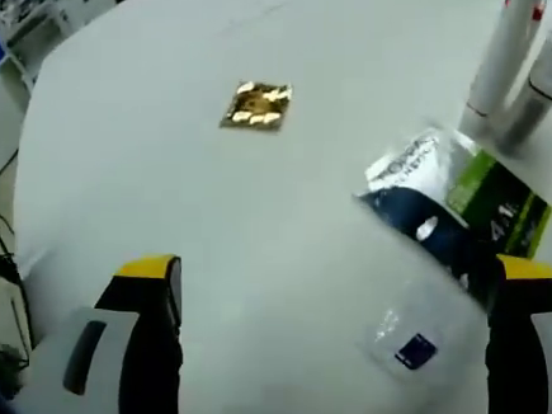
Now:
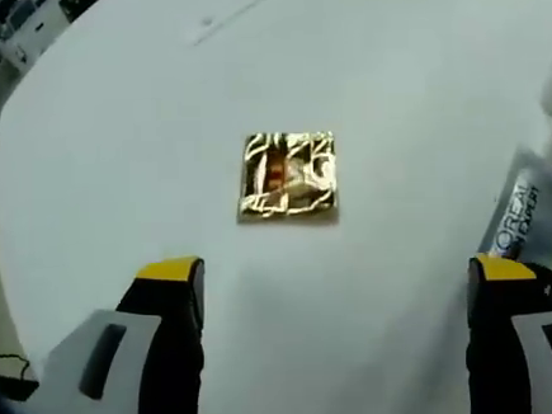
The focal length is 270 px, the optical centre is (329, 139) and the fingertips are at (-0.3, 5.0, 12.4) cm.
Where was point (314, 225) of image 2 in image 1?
[265, 132]
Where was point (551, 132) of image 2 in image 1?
[464, 107]
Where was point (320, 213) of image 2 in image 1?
[270, 127]
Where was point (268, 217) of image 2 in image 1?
[239, 125]
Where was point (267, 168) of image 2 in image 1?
[247, 99]
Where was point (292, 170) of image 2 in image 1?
[262, 102]
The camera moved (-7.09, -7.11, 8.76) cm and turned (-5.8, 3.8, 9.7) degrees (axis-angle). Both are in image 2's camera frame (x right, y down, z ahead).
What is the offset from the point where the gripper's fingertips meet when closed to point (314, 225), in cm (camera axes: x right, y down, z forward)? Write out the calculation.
Match in image 1: (265, 132)
Lens distortion: small
Corrected for the turn = (265, 132) rotated by (5.8, -3.8, -9.7) degrees = (243, 117)
Disparity in y = 117 - 225 = -108 px
Pixels from centre = 117 - 139 = -22 px
Depth = (focal length * move down - pixels from centre * move ahead) / disparity = (270 * (-7.11) - (-22) * 8.76) / (-108) = (-1919.7 - (-192.72)) / (-108) = -1726.98 / (-108) = 16.0 cm
Right of the camera: about -1.0 cm
Down from the camera: about 5.3 cm
Offset = (right, down, depth) - fingertips = (-1.0, 5.3, 16.0) - (-0.3, 5.0, 12.4) = (-0.7, 0.3, 3.6) cm
Would closing now pinch that exact spot? no
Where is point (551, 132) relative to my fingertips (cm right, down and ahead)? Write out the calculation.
Match in image 1: (464, 107)
Lens distortion: too large to triangulate
Depth by eye: about 17.9 cm
Right of the camera: about 19.7 cm
Down from the camera: about -0.6 cm
Offset = (right, down, depth) - fingertips = (19.7, -0.6, 17.9) - (-0.3, 5.0, 12.4) = (20.0, -5.6, 5.5) cm
Would closing now pinch that exact spot? no
